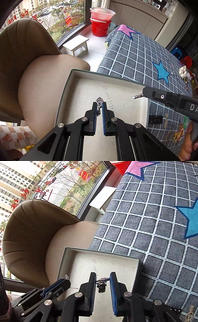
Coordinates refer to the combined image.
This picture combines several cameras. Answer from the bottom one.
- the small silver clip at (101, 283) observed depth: 125 mm
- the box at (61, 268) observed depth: 271 mm
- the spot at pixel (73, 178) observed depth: 856 mm
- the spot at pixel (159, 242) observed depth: 182 mm
